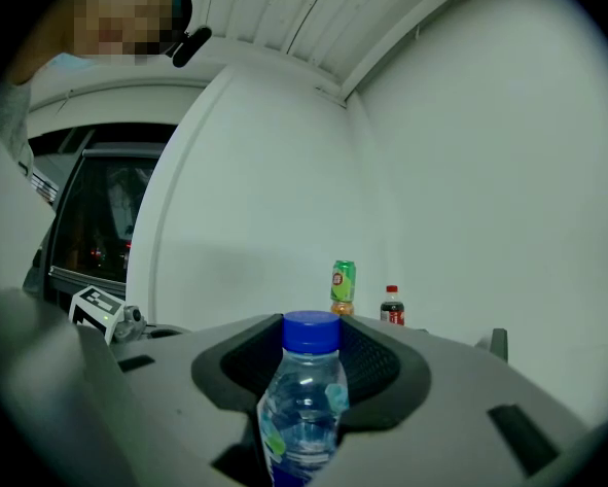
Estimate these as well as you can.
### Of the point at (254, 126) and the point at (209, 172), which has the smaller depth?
The point at (209, 172)

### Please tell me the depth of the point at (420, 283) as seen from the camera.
55.6 cm

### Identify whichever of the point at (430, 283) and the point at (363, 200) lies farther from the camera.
The point at (363, 200)

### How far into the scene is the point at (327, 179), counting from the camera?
79.5 cm

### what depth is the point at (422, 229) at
57.6 cm

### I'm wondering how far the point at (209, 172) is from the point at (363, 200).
79.2 cm

